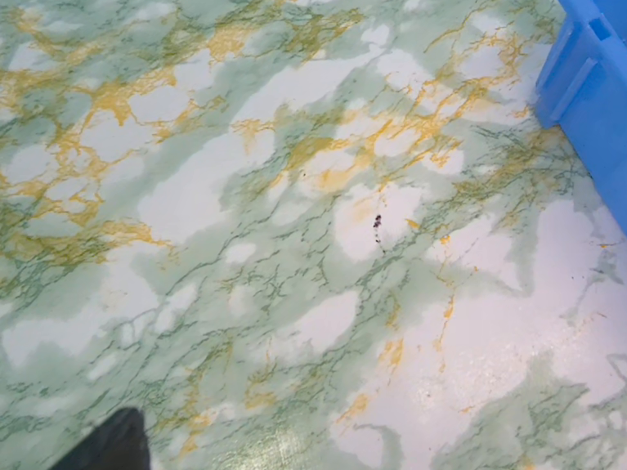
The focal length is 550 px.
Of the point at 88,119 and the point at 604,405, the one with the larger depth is the point at 88,119.
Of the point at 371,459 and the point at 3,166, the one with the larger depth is the point at 3,166.
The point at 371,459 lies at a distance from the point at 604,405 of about 13 cm.
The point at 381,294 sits 34 cm from the camera.
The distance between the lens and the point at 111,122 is 38 cm.
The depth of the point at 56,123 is 38 cm.
